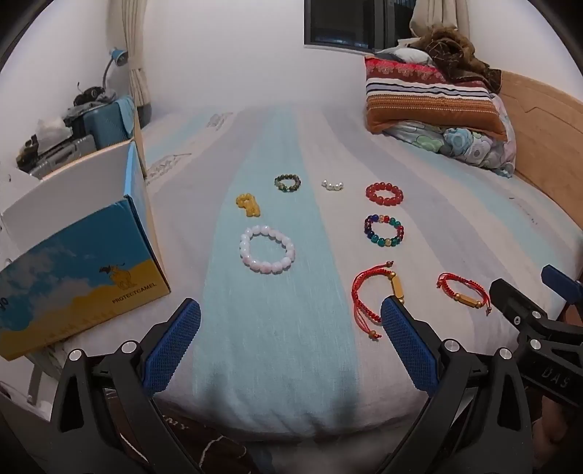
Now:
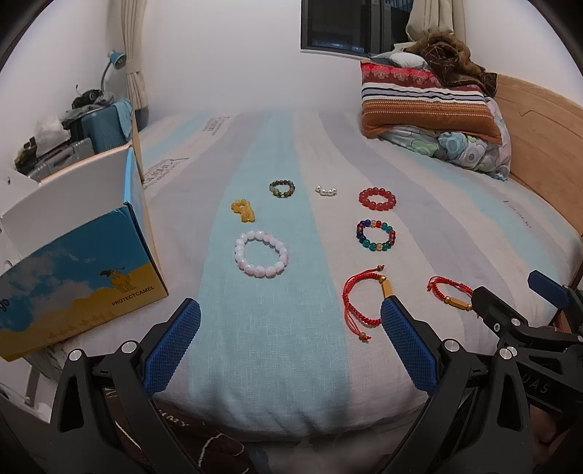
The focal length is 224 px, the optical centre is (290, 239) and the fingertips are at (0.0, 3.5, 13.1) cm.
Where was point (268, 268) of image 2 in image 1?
[274, 263]
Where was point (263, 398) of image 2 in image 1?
[269, 400]
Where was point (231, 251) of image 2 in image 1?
[236, 247]
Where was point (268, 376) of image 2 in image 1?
[275, 378]
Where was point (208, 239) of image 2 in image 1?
[212, 234]
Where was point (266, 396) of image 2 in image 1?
[273, 398]
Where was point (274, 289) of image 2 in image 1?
[280, 287]
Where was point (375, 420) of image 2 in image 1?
[384, 420]
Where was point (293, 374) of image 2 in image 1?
[301, 376]
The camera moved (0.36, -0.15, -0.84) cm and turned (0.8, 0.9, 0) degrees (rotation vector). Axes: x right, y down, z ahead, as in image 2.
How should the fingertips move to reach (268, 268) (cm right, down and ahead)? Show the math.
Match in image 1: (274, 263)
Lens distortion: small
With the camera's turn undone = (274, 263) rotated by (-0.8, -0.9, 0) degrees = (270, 266)
Shift in x = 270 − 268 = 2 px, too small to triangulate
Depth by eye ≈ 25.0 cm
Right of the camera = (x − centre x) × depth / focal length = (268 − 290) × 25.0 / 224 = -2.5 cm
Down from the camera = (y − centre y) × depth / focal length = (268 − 239) × 25.0 / 224 = 3.2 cm
From the fingertips = (right, down, depth) − fingertips = (-2.5, 3.2, 25.0) − (0.0, 3.5, 13.1) = (-2.5, -0.3, 11.9) cm
Between the fingers? no
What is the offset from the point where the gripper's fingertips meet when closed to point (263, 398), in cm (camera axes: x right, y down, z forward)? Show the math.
Match in image 1: (269, 400)
Lens distortion: too large to triangulate
Depth by eye ≈ 15.0 cm
Right of the camera ≈ -2.2 cm
Down from the camera ≈ 13.0 cm
From the fingertips = (right, down, depth) − fingertips = (-2.2, 13.0, 15.0) − (0.0, 3.5, 13.1) = (-2.2, 9.5, 1.9) cm
Between the fingers? no
